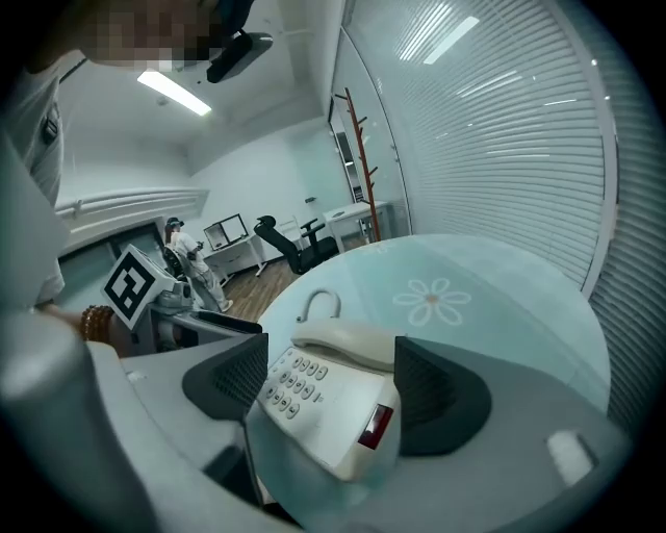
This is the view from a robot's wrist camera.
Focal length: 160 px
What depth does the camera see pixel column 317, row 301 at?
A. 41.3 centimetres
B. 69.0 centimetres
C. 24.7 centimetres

A.

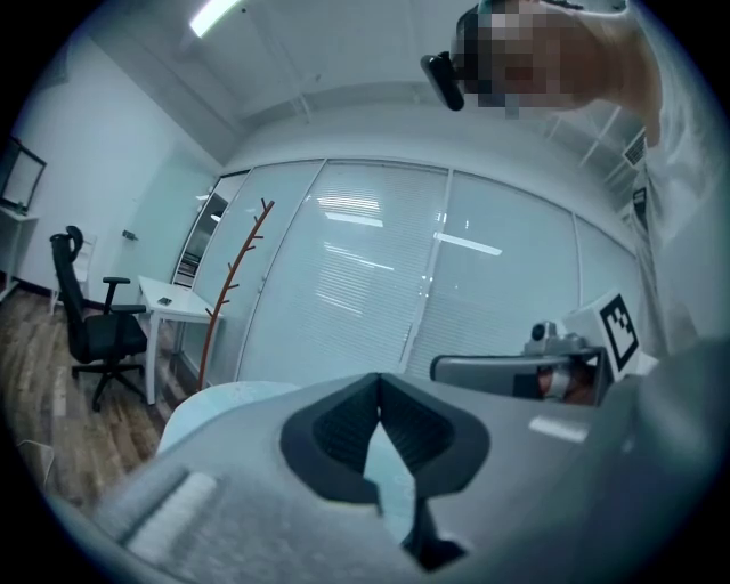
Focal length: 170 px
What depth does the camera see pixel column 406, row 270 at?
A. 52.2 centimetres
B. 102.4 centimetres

B.

